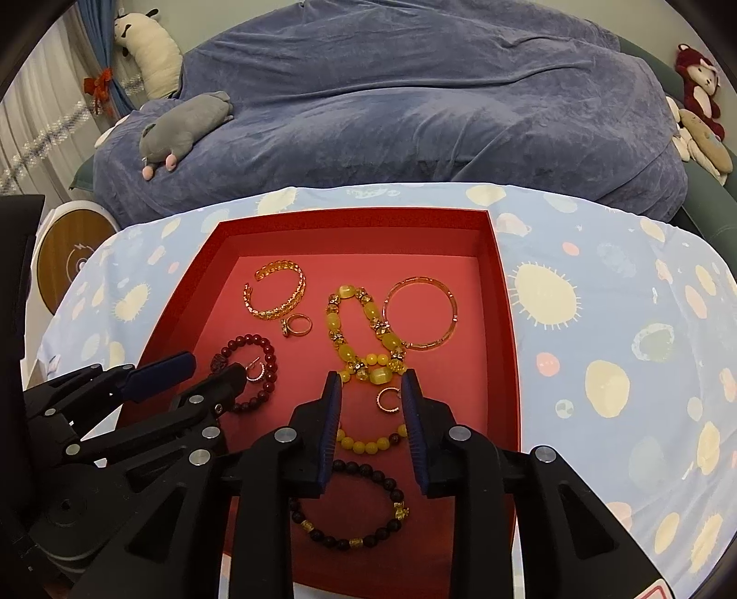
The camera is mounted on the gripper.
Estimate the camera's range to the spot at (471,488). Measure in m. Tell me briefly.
From the viewpoint of this photo, the spot at (471,488) is 0.054m away.
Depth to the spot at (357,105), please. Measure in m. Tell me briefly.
From where the picture was taken, the spot at (357,105) is about 0.690m away.
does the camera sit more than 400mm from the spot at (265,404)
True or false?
False.
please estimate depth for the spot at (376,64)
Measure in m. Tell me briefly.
In camera coordinates, the spot at (376,64) has a depth of 0.770m.
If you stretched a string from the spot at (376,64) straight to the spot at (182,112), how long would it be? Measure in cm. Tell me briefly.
Between the spot at (376,64) and the spot at (182,112), the distance is 72.2cm.
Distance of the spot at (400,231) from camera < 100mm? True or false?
False.
